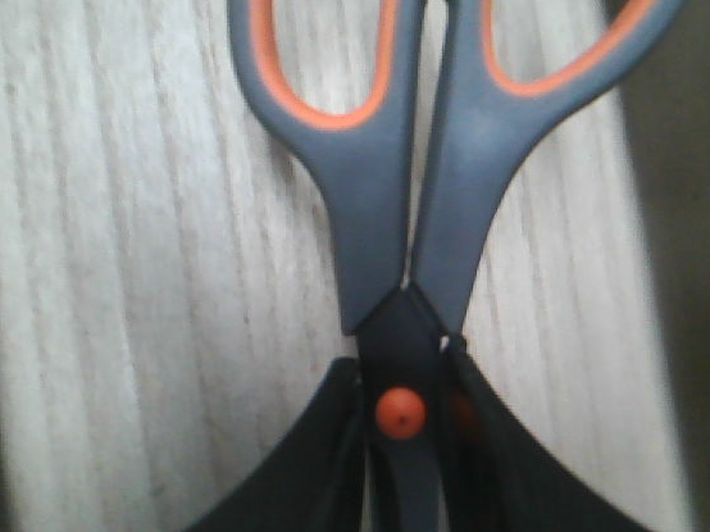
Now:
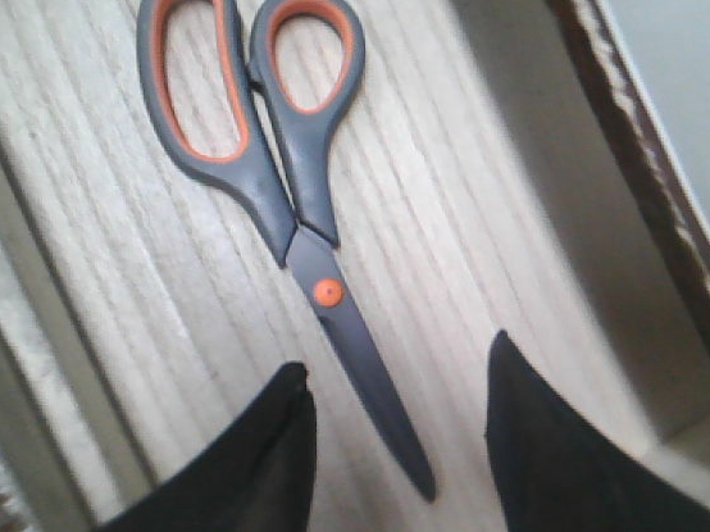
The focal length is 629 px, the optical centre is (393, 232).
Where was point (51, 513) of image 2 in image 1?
out of view
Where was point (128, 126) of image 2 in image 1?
[147, 109]
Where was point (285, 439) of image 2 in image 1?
on the gripper
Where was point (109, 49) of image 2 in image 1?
[153, 0]
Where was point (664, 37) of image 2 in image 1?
out of view
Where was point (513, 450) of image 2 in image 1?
on the gripper
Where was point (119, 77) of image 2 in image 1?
[156, 41]
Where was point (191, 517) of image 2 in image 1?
on the gripper
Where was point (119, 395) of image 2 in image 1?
[15, 490]
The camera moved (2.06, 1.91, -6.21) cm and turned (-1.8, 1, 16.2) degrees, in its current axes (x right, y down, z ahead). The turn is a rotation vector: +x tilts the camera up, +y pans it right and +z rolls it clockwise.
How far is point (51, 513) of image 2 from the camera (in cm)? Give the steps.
Match in image 1: out of view, so can't triangulate
Depth by eye ≈ 15.8 cm
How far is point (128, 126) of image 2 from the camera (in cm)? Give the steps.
Match in image 1: (147, 109)
Lens distortion: small
With the camera's turn undone = (147, 109) rotated by (1.8, -1, -16.2) degrees = (105, 164)
Disparity in y = 164 − 126 = 38 px
Pixels from centre = 164 − 232 = -68 px
Depth = (focal length × move down − pixels from centre × move ahead) ÷ disparity = (629 × 1.91 − (-68) × (-6.21)) ÷ 38 = (1201.39 − 422.28) ÷ 38 = 779.11 ÷ 38 = 20.5 cm
